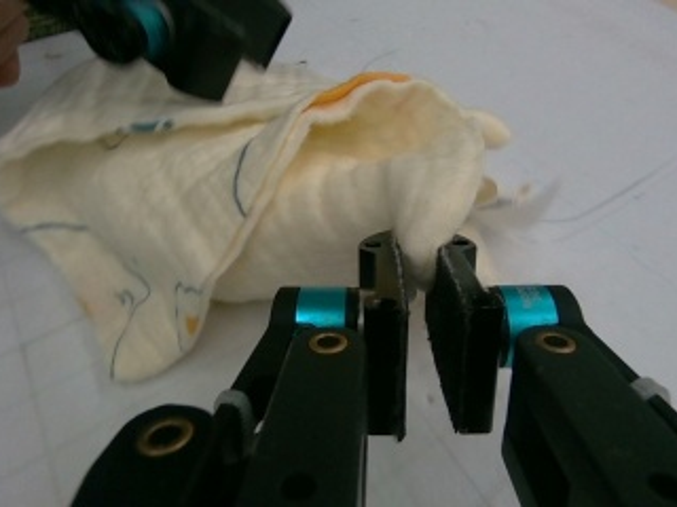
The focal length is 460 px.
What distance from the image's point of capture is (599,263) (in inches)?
6.70

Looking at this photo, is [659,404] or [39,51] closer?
[659,404]

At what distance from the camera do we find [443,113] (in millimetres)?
119

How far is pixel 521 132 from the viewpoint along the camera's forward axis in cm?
21.8

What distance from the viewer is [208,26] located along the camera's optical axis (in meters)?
0.130

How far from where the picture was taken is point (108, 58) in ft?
0.434

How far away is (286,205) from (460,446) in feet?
0.279

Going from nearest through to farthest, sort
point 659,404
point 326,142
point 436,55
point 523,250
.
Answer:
1. point 659,404
2. point 326,142
3. point 523,250
4. point 436,55

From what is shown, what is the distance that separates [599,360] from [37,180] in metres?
0.156

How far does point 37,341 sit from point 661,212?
0.792ft

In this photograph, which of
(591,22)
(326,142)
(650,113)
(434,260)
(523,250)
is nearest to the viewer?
(434,260)

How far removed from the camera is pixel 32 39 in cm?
27.0

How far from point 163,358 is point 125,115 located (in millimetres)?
73

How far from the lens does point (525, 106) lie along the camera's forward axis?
0.231 metres

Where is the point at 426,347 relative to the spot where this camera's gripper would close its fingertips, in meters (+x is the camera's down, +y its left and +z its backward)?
(0.024, -0.013, -0.035)

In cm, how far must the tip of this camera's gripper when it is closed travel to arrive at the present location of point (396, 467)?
5.7

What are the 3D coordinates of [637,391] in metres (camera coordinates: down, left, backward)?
(0.019, -0.041, -0.060)

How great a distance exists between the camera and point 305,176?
0.383 ft

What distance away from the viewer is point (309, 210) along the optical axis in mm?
116

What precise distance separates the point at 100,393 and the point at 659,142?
10.13 inches

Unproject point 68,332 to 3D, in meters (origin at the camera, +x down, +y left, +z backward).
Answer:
(0.026, 0.089, -0.157)

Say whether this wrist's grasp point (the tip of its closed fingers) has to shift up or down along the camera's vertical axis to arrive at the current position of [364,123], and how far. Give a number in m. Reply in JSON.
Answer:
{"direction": "up", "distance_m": 0.042}

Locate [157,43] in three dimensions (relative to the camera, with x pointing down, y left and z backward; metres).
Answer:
(-0.058, 0.050, -0.129)

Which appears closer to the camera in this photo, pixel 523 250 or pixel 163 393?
pixel 163 393

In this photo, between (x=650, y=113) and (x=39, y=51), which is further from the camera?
(x=39, y=51)

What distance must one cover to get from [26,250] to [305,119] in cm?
13.1

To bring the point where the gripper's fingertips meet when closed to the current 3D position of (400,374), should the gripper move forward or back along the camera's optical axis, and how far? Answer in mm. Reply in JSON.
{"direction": "back", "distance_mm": 32}
